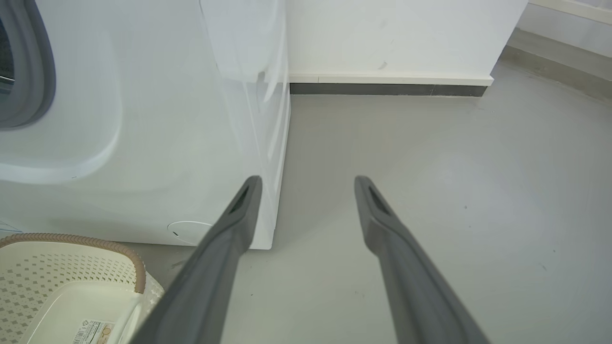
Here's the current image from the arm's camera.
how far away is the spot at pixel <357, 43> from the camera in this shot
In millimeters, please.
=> around 712 mm
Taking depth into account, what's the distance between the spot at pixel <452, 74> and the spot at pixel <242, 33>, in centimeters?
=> around 79 cm
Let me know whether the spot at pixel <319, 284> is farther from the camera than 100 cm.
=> no
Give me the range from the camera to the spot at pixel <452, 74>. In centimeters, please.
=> around 76 cm
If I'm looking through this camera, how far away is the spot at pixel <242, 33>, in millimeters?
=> around 227 mm
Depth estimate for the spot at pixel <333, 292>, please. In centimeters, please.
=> around 43 cm
